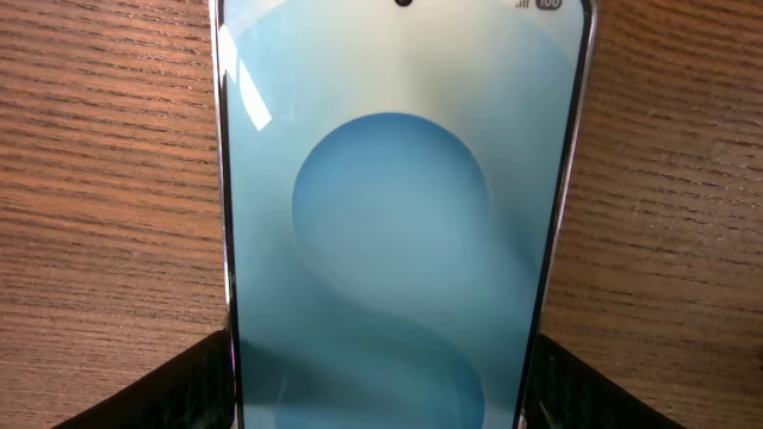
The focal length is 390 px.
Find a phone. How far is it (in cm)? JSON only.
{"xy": [398, 101], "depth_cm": 7.8}
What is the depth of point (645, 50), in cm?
8.0
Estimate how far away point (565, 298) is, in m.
0.10
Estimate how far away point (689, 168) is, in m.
0.09
